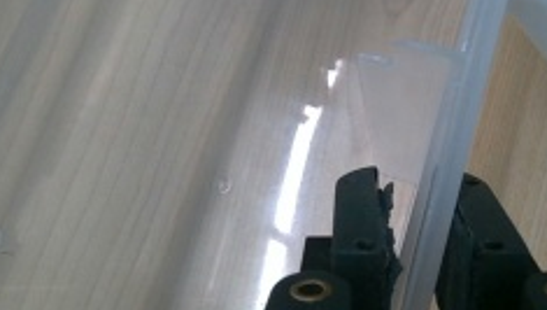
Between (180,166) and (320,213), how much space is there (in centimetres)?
5.7

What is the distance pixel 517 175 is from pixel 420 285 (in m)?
0.111

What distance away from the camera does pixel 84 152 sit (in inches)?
8.32

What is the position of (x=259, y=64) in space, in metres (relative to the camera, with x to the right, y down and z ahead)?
(-0.005, -0.036, 0.207)

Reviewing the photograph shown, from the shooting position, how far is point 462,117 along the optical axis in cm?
8.5

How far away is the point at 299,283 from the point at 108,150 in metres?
0.152

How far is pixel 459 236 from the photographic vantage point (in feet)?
0.264

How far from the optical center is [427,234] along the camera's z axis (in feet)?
0.272

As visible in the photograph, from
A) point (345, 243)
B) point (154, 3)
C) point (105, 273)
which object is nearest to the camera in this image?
point (345, 243)

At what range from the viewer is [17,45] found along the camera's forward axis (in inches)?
9.13

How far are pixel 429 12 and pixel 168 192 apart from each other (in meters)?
0.123

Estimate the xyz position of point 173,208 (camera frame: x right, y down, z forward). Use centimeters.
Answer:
(-3.7, 2.0, 19.8)

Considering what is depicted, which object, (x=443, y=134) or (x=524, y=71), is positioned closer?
(x=443, y=134)

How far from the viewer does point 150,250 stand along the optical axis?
0.640 feet

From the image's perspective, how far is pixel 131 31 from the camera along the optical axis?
0.223m

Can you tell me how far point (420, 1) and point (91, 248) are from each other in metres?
0.159

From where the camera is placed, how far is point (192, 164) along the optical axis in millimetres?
201

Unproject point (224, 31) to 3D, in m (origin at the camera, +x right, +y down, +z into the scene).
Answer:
(-0.019, -0.050, 0.214)

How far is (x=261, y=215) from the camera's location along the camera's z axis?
190 mm

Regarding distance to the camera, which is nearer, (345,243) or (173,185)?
(345,243)

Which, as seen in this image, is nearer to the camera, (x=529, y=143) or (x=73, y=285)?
(x=529, y=143)

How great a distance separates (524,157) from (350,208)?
11.4 cm

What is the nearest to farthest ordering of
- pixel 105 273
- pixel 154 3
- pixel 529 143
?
1. pixel 529 143
2. pixel 105 273
3. pixel 154 3
